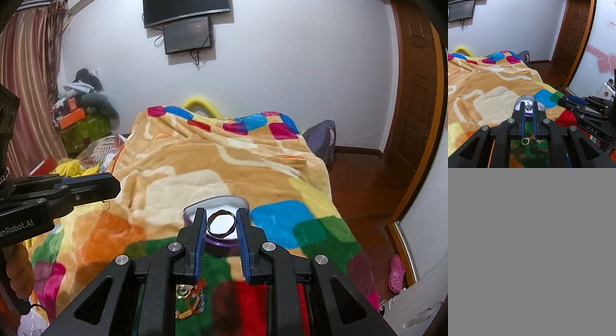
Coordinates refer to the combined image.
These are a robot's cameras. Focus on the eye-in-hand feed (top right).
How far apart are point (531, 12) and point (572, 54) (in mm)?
1235

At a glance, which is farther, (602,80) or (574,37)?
(574,37)

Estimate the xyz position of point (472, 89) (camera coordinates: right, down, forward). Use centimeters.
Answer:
(-23.7, 2.4, 28.3)

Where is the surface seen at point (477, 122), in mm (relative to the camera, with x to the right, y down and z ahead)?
(-161, 115, 200)

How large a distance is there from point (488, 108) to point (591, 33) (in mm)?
1290

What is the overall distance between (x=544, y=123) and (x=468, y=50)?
143.8cm

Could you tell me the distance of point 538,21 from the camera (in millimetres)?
1375

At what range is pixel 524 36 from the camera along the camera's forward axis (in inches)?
57.15

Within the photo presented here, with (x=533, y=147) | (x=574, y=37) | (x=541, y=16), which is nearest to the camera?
(x=533, y=147)

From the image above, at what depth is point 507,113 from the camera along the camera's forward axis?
0.258m

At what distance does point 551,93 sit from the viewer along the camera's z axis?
39.0cm

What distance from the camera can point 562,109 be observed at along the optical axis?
0.304 metres

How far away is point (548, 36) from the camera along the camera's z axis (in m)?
1.767

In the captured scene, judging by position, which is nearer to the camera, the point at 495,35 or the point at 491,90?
the point at 491,90

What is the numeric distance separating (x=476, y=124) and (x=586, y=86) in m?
1.266

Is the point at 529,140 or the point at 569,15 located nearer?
the point at 529,140

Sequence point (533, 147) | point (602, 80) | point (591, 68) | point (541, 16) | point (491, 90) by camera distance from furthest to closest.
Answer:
point (541, 16) → point (591, 68) → point (602, 80) → point (491, 90) → point (533, 147)

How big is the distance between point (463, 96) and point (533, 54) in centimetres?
179.7

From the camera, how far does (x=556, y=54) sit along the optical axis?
6.661ft

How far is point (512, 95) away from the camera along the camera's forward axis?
1.086 ft

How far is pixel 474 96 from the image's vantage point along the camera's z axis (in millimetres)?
272

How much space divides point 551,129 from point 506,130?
3.9 centimetres

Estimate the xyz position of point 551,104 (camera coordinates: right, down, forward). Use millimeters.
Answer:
(76, 81, 323)
